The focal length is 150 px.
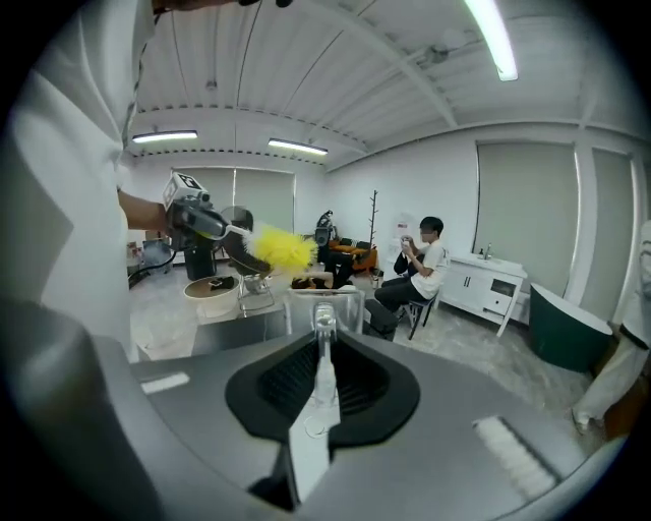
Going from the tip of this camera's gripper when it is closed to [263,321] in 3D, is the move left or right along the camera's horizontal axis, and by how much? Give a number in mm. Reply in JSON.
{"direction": "left", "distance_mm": 235}

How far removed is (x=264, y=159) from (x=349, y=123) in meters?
2.689

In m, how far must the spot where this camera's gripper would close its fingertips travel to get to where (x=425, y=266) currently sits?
1.557

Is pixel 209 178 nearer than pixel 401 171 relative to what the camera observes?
No

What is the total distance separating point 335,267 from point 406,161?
2.438 m

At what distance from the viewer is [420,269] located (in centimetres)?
138.6

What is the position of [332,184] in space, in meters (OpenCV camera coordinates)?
(0.100, -2.273, 4.595)

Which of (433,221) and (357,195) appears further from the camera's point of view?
(357,195)

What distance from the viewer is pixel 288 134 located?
2676 mm

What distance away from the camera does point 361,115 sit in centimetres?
192.1

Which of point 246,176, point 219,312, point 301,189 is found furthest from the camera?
point 301,189

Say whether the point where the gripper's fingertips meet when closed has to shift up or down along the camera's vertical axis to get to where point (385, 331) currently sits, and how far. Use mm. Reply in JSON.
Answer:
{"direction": "down", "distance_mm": 90}

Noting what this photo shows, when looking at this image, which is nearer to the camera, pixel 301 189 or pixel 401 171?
pixel 401 171

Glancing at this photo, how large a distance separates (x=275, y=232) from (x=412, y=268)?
1688 mm

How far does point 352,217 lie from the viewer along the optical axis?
4007mm

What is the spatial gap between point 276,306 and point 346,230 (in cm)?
294.1

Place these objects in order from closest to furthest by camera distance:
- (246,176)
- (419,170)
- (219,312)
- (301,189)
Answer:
(219,312)
(419,170)
(246,176)
(301,189)

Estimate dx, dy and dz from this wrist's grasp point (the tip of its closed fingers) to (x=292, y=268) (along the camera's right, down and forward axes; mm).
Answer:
(-44, -37, 102)

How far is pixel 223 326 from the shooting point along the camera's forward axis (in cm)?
45.7

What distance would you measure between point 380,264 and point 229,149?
4.650 metres

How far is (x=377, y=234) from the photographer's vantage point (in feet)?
10.938

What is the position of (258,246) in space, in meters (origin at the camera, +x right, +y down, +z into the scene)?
(-0.100, -0.014, 0.207)

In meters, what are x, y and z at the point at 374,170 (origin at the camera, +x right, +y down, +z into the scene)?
(1.048, -1.963, 3.160)

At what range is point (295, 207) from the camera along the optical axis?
456.5 centimetres

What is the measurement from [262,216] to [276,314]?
14.044 feet

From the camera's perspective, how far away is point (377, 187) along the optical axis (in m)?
3.168

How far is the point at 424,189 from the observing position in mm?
2320
